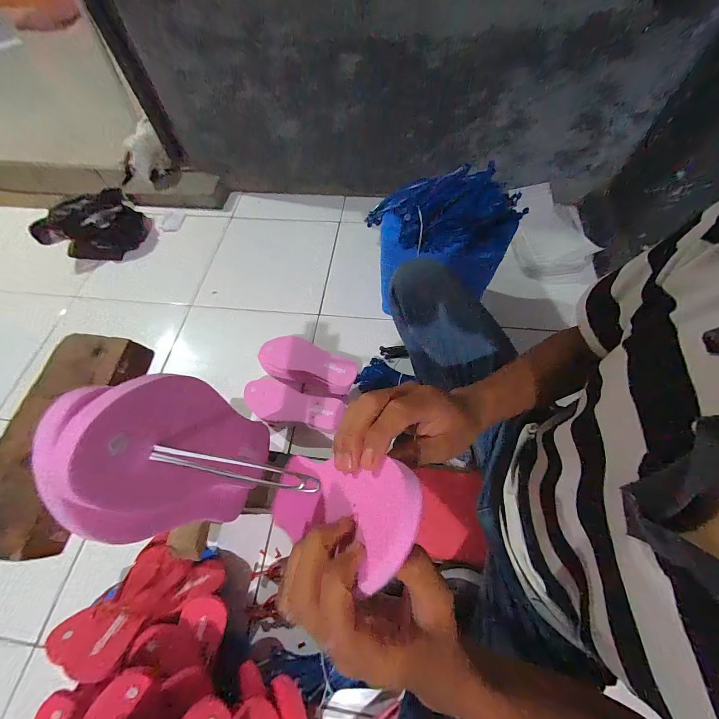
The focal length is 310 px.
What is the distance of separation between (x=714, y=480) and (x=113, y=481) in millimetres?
311

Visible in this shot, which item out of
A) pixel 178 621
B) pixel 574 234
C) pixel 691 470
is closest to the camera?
pixel 691 470

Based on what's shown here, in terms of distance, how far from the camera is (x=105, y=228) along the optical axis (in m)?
0.986

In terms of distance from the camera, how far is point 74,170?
4.273ft

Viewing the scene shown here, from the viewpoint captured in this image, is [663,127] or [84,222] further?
[84,222]

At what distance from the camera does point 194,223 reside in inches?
43.05

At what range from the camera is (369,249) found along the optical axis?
1127 mm

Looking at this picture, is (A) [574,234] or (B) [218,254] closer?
(A) [574,234]

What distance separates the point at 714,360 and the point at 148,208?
143.5 centimetres

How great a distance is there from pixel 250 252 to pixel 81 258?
1.723 ft

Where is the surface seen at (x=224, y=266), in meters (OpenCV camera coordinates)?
(-0.475, -0.326, 1.090)

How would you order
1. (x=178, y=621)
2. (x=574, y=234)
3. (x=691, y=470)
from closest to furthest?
(x=691, y=470) → (x=178, y=621) → (x=574, y=234)

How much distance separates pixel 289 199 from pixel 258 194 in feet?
0.369

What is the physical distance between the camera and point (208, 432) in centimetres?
25.5

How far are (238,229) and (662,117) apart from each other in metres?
1.139

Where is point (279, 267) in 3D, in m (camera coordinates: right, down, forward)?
(-0.302, -0.346, 1.168)

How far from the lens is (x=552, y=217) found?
2.895 feet

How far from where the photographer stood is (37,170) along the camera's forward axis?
4.166ft

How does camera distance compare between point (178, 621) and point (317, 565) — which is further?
point (178, 621)

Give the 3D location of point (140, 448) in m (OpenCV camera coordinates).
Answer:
(-0.137, 0.056, 0.194)

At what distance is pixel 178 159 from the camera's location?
1060mm

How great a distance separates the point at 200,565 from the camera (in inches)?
22.94

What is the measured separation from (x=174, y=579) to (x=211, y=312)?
2.245 ft
